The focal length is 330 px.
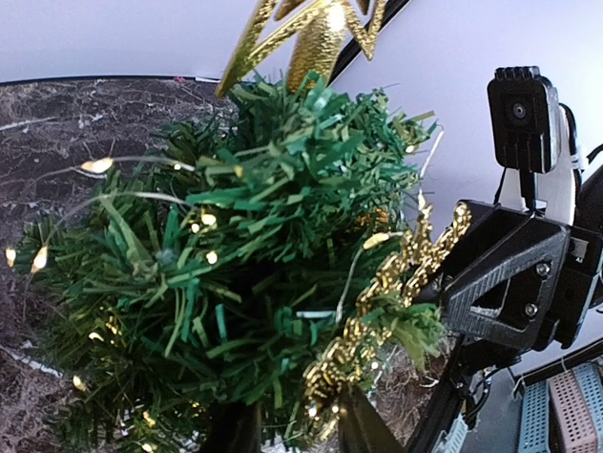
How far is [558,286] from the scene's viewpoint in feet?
0.444

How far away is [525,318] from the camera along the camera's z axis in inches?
5.10

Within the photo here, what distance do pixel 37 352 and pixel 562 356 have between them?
1.040 m

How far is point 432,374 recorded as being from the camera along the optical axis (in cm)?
51.1

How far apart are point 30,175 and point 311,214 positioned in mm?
349

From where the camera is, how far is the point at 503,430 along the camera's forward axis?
558 millimetres

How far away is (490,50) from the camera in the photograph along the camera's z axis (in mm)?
599

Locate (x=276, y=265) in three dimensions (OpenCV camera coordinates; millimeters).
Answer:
(-8, 12, 100)

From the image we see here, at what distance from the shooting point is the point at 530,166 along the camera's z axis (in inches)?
5.56

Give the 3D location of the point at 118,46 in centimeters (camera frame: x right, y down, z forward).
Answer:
(-28.6, -28.4, 40.6)

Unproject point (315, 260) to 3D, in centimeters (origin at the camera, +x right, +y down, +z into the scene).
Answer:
(0.4, 1.1, 10.2)

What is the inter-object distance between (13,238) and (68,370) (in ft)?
0.454

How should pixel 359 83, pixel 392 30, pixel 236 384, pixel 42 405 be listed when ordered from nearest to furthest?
pixel 236 384 → pixel 42 405 → pixel 392 30 → pixel 359 83

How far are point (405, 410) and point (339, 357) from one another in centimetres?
43.5

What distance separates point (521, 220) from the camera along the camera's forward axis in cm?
14.0

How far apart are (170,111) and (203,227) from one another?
444mm

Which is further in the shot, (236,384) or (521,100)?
(521,100)

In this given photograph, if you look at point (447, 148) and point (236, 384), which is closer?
point (236, 384)

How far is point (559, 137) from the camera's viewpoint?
0.130 metres

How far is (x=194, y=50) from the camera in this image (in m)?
0.518

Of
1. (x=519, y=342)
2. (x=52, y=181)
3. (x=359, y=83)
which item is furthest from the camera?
(x=359, y=83)

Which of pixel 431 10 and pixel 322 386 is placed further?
pixel 431 10

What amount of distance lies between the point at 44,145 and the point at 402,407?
0.600 m
